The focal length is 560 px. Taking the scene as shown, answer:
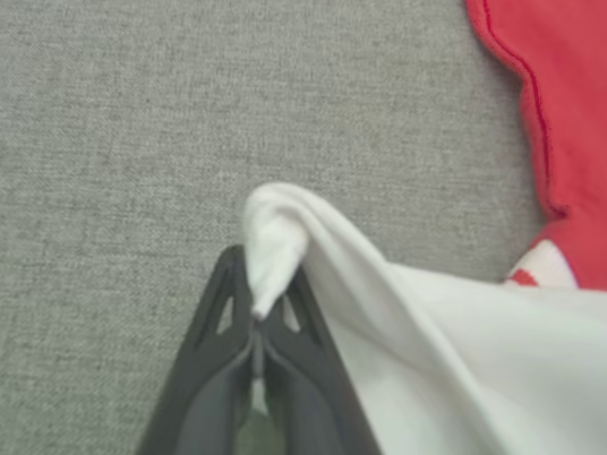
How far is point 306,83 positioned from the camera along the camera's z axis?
154 mm

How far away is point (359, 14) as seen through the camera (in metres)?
0.17

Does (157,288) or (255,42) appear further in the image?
(255,42)

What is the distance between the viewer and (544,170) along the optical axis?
0.470ft

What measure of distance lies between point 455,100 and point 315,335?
0.319ft

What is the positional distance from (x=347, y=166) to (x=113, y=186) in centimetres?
5.8

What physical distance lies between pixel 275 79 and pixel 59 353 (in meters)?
0.09

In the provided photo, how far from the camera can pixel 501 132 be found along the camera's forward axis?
0.501 ft

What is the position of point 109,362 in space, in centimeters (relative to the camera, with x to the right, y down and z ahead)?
(-3.9, 2.7, 10.7)

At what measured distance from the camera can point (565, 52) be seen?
0.17 metres

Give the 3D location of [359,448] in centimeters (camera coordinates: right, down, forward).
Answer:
(0.6, 2.6, 6.6)

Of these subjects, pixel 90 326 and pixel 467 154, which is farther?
pixel 467 154

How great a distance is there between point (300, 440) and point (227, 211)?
70 mm

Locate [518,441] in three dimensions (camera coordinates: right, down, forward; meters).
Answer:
(0.038, 0.039, 0.104)

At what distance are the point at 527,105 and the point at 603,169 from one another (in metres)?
0.03

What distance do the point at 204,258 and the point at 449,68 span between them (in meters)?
0.09

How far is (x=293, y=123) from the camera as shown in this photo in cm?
14.5

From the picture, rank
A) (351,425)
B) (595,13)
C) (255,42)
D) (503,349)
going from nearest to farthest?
(351,425)
(503,349)
(255,42)
(595,13)

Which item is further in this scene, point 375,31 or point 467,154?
point 375,31

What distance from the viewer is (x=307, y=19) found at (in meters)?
0.17

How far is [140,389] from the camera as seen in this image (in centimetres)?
10.6

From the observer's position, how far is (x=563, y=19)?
0.601ft

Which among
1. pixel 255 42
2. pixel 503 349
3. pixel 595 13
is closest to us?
pixel 503 349
